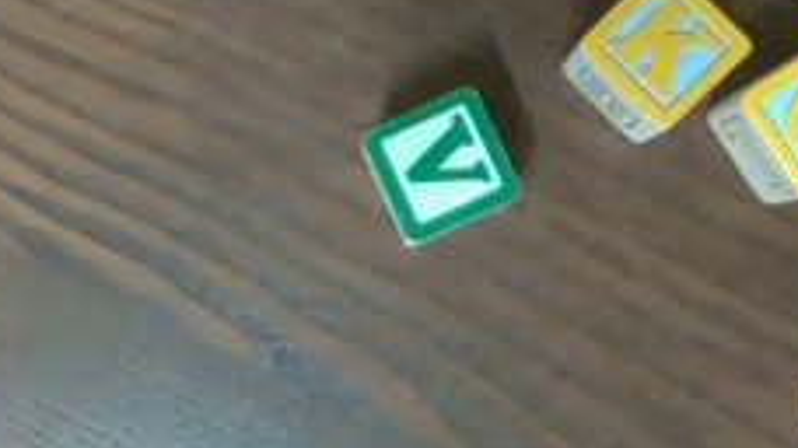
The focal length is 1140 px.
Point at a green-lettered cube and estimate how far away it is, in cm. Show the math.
Pixel: (435, 155)
Edges: (381, 193), (499, 140)
Size in pixels = sqrt((499 - 381)**2 + (193 - 140)**2) = 129 px
Actual size ~ 3.1 cm
Distance = focal length * actual size / size in pixels = 1140 * 3.1 / 129 = 27.4 cm
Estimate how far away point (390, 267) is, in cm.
31.1
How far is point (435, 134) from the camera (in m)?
0.280
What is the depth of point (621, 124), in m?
0.298
